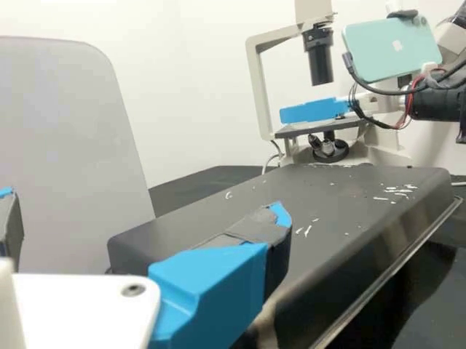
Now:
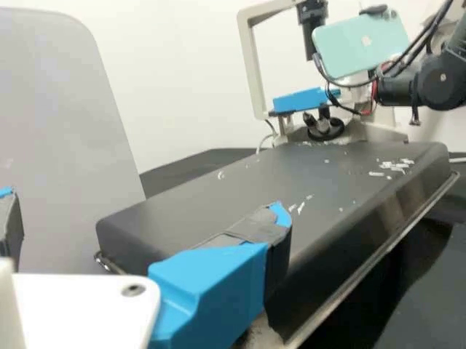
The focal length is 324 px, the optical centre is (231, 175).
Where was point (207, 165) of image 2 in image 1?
[213, 182]
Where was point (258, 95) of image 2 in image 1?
[265, 117]
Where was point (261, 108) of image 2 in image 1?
[267, 129]
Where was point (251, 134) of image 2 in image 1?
[257, 153]
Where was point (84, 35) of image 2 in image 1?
[102, 61]
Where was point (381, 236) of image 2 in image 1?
[385, 261]
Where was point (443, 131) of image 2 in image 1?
[445, 156]
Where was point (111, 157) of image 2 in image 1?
[124, 176]
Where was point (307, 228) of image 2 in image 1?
[314, 251]
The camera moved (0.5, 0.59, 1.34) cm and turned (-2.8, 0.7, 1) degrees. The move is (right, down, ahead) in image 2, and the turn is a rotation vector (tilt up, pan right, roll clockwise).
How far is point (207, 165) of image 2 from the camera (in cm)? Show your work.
In image 1: (213, 182)
Lens distortion: small
Corrected for the turn = (213, 182) rotated by (2.8, -0.7, -1) degrees = (209, 167)
Disparity in x = 209 - 207 = 2 px, too small to triangulate
Depth ≈ 113.4 cm
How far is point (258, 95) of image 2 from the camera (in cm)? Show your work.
In image 1: (265, 117)
Lens distortion: small
Corrected for the turn = (265, 117) rotated by (2.8, -0.7, -1) degrees = (260, 100)
Disparity in y = 100 - 95 = 5 px, too small to triangulate
Depth ≈ 71.0 cm
